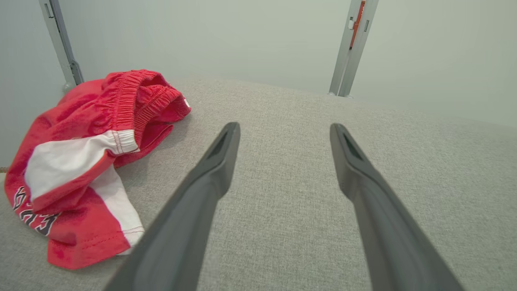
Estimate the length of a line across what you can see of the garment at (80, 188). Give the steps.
True span ~ 17.7 cm
Edges: (51, 263), (126, 72)
Span in pixels = sqrt((126 - 51)**2 + (263 - 72)**2) = 205 px
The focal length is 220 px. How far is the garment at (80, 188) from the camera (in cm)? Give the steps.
Distance = focal length * true span / span in pixels = 220 * 17.7 / 205 = 19.0 cm
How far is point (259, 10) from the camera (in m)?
0.71
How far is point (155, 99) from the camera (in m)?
0.25
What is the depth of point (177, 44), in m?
0.79
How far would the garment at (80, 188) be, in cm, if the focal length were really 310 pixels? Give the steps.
Distance = focal length * true span / span in pixels = 310 * 17.7 / 205 = 26.8 cm
